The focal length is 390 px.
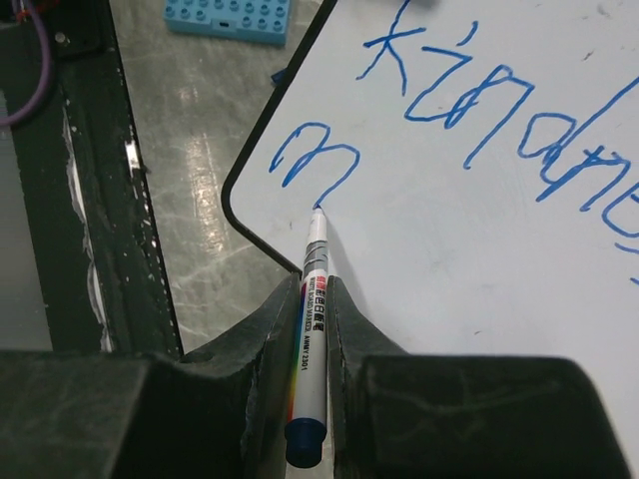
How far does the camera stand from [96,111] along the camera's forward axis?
40.3cm

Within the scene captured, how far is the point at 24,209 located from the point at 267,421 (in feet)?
1.415

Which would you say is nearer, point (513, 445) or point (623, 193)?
point (513, 445)

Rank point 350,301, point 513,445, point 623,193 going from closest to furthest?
point 513,445
point 350,301
point 623,193

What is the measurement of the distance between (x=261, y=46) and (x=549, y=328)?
1.262 ft

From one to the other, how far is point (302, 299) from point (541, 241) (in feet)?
0.362

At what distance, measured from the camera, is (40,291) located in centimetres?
37.8

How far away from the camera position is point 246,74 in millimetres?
413

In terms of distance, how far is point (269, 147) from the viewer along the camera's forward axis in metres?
0.202

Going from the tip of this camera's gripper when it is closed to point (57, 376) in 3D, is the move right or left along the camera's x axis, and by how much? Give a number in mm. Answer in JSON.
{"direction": "left", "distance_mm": 18}

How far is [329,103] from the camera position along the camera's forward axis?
18.7 centimetres

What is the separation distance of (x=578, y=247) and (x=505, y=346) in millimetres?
55

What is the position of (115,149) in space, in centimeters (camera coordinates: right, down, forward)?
(-21.7, -9.1, 39.9)

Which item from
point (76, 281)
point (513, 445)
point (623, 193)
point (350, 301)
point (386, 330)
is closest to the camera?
point (513, 445)

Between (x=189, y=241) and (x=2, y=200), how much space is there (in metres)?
0.192

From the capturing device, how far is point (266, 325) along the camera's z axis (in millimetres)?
97

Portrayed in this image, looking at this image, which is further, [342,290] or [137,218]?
[137,218]

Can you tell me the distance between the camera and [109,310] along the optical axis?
0.378 m

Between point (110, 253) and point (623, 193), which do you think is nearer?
point (623, 193)

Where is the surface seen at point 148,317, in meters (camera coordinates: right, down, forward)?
(-0.174, 0.078, 0.379)

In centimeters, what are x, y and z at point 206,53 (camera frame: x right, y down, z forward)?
(-12.9, -19.6, 41.5)

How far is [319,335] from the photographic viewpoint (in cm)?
11.3

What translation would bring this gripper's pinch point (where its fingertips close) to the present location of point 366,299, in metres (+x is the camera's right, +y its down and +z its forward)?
(0.026, 0.014, 0.054)

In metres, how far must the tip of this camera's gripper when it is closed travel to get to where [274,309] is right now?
0.042

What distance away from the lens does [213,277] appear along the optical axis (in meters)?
0.387

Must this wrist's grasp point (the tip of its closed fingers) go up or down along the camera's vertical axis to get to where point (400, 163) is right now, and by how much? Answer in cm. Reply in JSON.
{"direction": "up", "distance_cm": 5.3}

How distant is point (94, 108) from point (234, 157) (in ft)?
0.508
